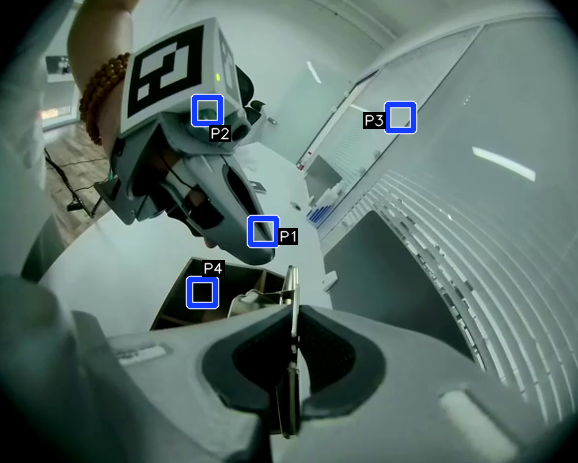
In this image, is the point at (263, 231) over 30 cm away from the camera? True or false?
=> false
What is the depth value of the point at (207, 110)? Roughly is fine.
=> approx. 8 cm
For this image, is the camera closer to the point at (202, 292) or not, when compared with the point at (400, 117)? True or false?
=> true
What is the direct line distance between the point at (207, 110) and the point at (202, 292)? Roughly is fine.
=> approx. 27 cm
